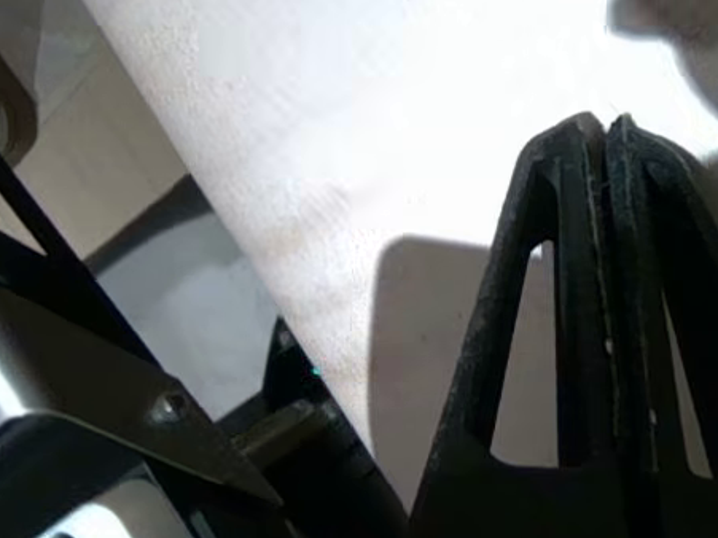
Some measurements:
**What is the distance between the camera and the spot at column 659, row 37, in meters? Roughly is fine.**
0.11

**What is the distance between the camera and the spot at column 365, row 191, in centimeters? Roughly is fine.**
14

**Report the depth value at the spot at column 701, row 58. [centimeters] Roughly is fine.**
11

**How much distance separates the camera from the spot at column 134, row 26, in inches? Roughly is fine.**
6

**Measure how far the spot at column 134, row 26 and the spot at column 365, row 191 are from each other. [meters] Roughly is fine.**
0.05

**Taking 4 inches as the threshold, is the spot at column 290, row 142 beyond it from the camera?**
Yep.

